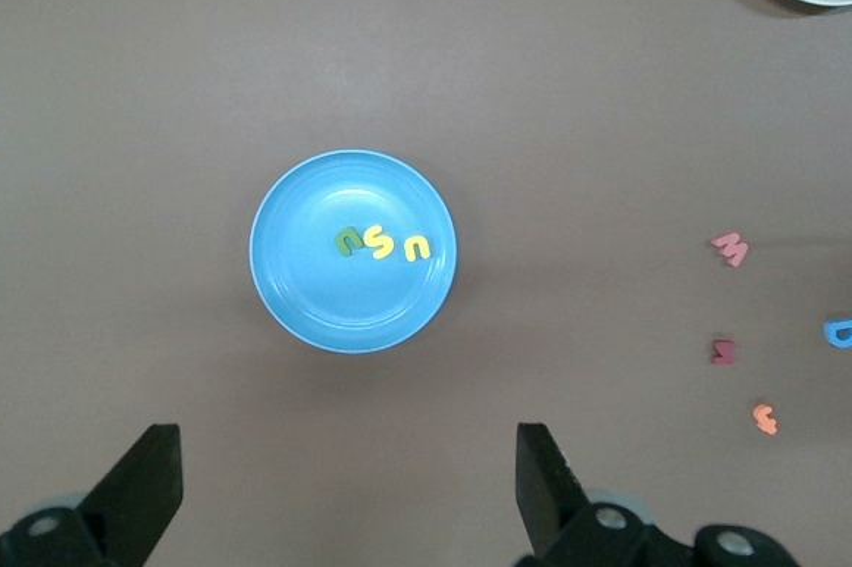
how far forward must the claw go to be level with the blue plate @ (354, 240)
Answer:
0.397 m
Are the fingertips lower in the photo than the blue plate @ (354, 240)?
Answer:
yes
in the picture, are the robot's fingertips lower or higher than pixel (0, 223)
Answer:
lower
